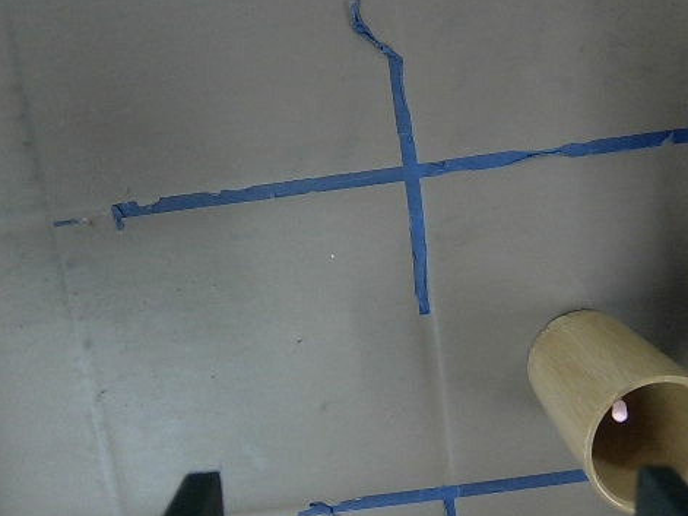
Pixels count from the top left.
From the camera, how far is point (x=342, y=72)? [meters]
About 0.449 meters.
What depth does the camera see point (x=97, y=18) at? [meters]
Somewhere near 0.450 meters.
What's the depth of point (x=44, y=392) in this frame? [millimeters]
Somewhere near 503 millimeters.
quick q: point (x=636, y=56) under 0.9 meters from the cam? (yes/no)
yes
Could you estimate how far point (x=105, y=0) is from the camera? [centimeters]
Maybe 44.7 centimeters.
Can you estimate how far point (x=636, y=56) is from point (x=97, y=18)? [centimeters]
I get 35.9 centimeters.
